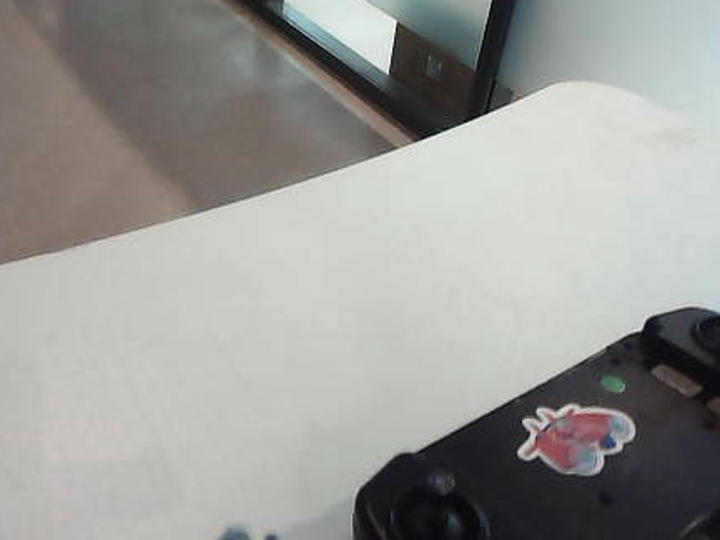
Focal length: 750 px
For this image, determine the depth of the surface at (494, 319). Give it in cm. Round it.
39 cm.
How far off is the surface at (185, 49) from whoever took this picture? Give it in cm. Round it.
238 cm.
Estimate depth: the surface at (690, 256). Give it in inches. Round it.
18 in.
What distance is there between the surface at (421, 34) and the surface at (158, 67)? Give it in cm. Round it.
81 cm.
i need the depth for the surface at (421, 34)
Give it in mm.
2011 mm.
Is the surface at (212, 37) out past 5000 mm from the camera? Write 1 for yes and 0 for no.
0
